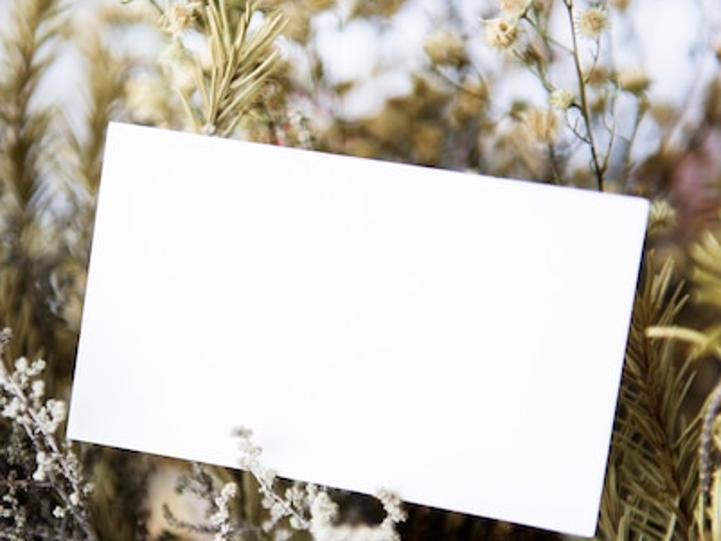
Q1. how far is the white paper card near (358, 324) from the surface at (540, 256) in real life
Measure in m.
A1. 0.031m.

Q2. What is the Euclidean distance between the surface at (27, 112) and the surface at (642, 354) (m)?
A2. 0.128m.

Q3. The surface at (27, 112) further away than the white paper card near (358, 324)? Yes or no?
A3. Yes.

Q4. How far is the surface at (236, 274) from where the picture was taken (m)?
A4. 0.189m.

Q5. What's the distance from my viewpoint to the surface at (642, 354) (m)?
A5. 0.189m.

